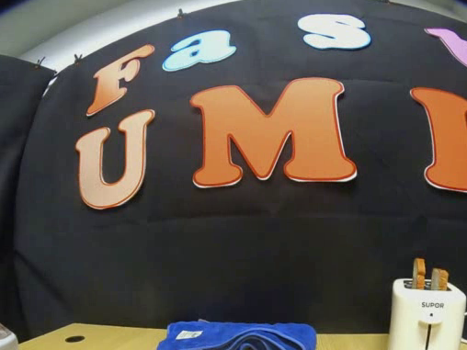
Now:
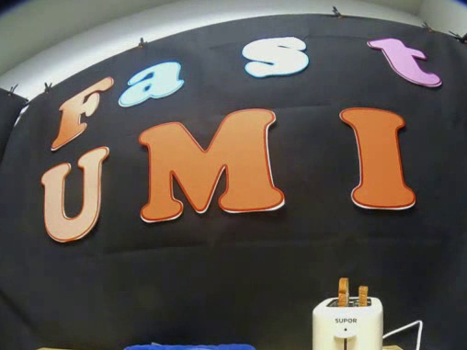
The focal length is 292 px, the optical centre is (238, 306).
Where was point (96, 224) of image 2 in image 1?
[140, 190]
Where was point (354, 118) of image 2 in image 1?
[424, 97]
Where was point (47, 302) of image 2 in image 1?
[81, 275]
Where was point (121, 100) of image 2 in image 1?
[165, 65]
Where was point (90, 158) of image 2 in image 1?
[133, 121]
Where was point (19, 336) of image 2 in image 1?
[49, 311]
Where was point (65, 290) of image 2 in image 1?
[103, 262]
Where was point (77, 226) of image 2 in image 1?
[118, 192]
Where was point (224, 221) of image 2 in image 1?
[289, 190]
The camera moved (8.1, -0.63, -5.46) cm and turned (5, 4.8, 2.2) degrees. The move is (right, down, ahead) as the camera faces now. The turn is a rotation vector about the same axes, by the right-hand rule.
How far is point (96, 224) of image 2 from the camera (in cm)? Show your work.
In image 1: (140, 190)
Lens distortion: too large to triangulate
Estimated depth ~ 72.2 cm
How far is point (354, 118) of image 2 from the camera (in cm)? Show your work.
In image 1: (424, 97)
Lens distortion: too large to triangulate
Estimated depth ~ 49.5 cm
